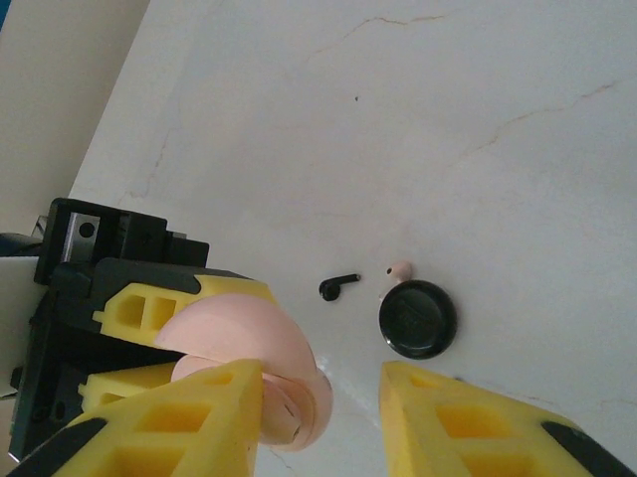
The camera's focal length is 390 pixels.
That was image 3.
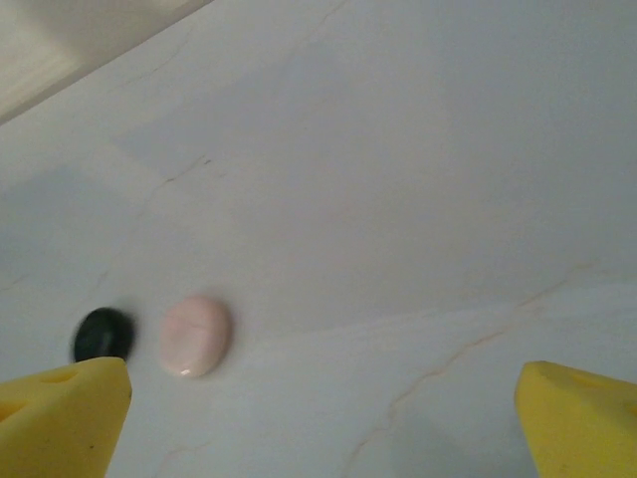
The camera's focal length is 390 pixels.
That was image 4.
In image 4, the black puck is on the left.
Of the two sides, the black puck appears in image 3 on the right.
